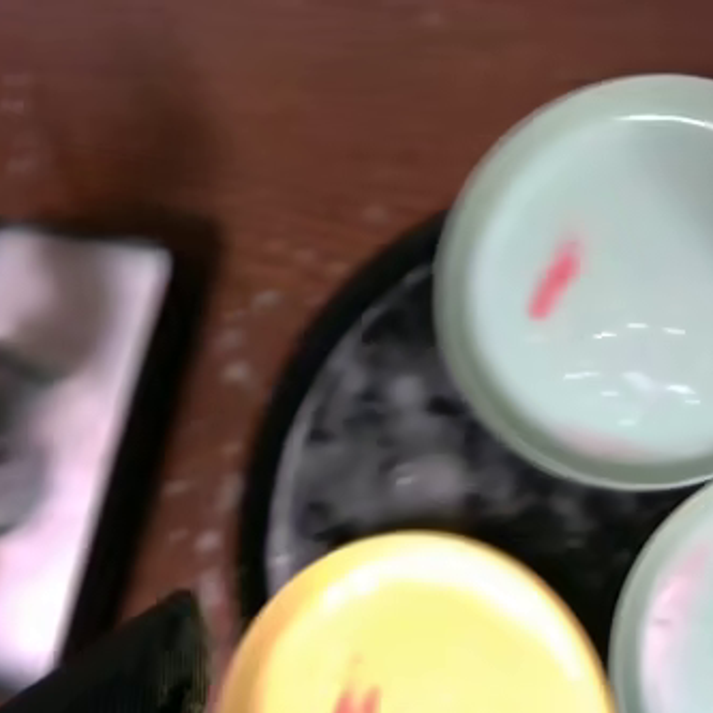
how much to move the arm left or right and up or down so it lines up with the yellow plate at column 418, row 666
Left 2.0 cm, down 18.8 cm
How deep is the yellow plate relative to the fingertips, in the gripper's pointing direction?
17.2 cm
